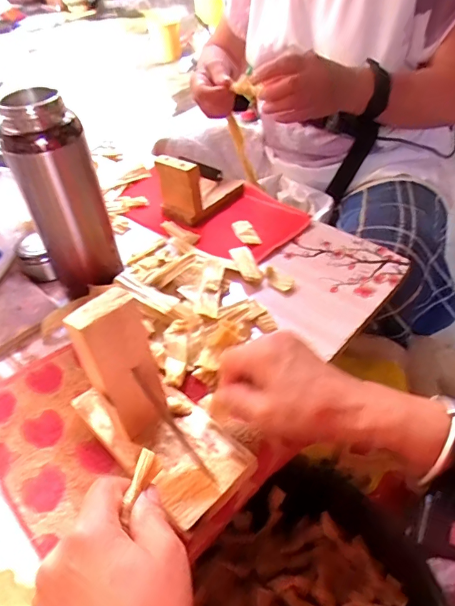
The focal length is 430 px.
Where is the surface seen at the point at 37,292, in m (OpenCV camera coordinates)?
(-0.210, -0.011, 0.475)

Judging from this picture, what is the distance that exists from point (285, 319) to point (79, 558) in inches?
11.12

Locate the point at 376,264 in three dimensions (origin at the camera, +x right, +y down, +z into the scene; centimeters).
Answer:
(17.1, -4.4, 49.5)

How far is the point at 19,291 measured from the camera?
478 mm

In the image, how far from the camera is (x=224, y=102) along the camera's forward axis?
63.3 cm

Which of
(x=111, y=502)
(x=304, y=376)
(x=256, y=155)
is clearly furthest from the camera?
(x=256, y=155)

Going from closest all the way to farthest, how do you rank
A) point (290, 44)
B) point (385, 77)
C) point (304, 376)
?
point (304, 376)
point (385, 77)
point (290, 44)

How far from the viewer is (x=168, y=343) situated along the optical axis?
1.340ft

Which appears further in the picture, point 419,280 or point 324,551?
point 419,280

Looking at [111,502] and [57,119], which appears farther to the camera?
[57,119]

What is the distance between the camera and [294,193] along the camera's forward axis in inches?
30.89

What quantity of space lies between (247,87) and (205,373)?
0.399m

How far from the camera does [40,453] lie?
351 millimetres

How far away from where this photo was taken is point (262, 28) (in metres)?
0.729

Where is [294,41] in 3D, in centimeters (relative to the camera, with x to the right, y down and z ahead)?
(10.5, -41.3, 68.2)

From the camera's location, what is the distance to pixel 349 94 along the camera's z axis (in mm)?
565

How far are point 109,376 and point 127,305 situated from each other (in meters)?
0.050

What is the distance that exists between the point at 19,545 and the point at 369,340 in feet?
1.533

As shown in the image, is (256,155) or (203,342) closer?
(203,342)

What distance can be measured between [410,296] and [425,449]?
1.103 feet

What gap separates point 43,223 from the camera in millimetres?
419

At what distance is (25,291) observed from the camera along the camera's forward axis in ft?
1.567

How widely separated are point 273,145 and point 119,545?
2.433ft
